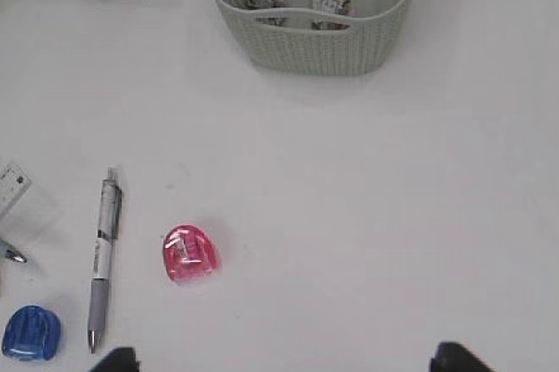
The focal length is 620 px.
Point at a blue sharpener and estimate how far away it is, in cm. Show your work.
Location: (32, 334)
Edge pixels: (31, 305), (31, 361)
Apparent span = 361 − 305 = 56 px
Physical span ≈ 4.1 cm
Distance from the camera = focal length × physical span ÷ apparent span = 620 × 4.1 ÷ 56 = 45.4 cm
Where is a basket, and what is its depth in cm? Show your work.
Location: (316, 48)
Edge pixels: (221, 15), (406, 15)
Apparent span = 406 − 221 = 185 px
Physical span ≈ 13.5 cm
Distance from the camera = focal length × physical span ÷ apparent span = 620 × 13.5 ÷ 185 = 45.2 cm
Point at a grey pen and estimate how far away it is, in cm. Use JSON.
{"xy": [103, 258], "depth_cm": 48.2}
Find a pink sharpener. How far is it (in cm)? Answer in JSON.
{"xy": [189, 256], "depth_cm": 46.8}
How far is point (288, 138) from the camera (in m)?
0.510
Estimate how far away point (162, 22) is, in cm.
56.2
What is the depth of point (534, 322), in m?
0.441
